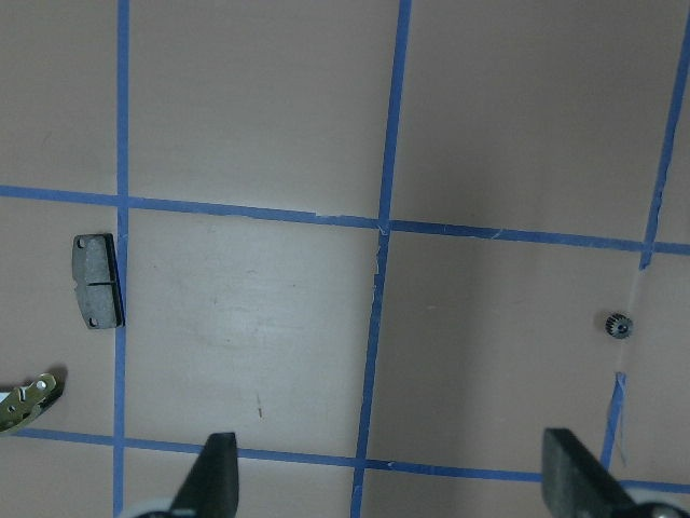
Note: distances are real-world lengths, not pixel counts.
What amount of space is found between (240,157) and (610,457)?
18.16 inches

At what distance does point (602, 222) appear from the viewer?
45.4cm

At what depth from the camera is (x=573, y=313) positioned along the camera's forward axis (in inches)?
18.48

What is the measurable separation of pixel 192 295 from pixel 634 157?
0.423m

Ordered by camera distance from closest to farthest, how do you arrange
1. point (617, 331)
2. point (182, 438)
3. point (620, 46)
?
point (620, 46), point (617, 331), point (182, 438)

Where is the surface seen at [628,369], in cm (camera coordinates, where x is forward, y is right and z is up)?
(47.8, 26.7, -10.7)

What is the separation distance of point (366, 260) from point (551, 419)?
0.241 meters

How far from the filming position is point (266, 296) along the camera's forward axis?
1.544ft

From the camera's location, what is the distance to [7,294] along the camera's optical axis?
47.3cm

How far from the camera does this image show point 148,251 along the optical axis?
46.5 cm

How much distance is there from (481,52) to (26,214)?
1.432 feet

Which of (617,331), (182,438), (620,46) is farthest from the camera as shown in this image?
(182,438)

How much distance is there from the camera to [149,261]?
467 millimetres

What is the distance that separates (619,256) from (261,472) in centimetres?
40.3

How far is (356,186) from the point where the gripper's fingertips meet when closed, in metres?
0.317

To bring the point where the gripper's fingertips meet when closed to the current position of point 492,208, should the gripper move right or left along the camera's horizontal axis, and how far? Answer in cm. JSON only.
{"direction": "right", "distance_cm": 11.8}

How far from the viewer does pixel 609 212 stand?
0.453m

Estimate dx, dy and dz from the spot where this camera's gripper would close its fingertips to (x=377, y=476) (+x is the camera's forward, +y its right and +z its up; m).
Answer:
(0.340, 0.016, -0.161)

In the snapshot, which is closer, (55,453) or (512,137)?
(512,137)

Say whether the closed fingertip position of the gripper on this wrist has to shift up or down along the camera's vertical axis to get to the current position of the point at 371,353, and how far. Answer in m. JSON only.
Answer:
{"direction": "down", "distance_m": 0.033}

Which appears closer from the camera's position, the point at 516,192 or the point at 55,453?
the point at 516,192

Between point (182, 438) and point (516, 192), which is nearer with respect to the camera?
point (516, 192)

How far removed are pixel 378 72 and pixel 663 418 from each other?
0.428 metres

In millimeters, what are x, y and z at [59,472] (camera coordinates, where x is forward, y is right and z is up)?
(505, -295, -218)

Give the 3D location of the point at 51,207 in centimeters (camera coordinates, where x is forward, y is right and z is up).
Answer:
(45.9, -27.6, 4.6)

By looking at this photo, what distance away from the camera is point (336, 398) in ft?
1.599

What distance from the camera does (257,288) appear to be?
47.0 cm
